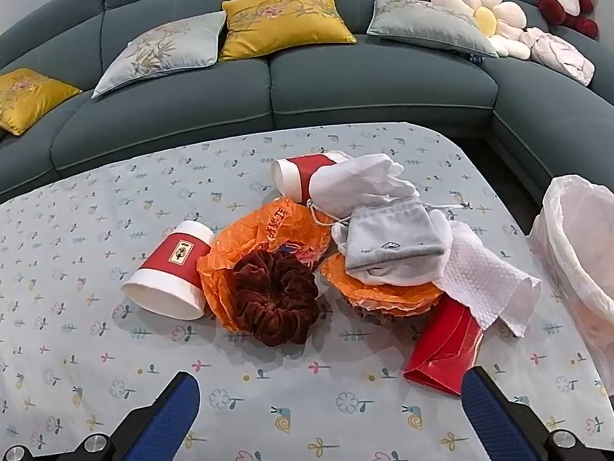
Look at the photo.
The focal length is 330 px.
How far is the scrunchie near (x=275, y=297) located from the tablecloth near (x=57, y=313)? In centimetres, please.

approximately 25.9 centimetres

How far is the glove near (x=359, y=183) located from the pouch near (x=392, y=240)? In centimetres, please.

approximately 7.3 centimetres

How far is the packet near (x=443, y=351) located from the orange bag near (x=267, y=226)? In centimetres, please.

approximately 19.2 centimetres

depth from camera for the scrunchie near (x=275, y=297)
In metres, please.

approximately 0.269 metres

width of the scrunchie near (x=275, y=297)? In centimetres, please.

approximately 6.9 centimetres

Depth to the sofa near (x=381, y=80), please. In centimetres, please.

approximately 79.5 centimetres

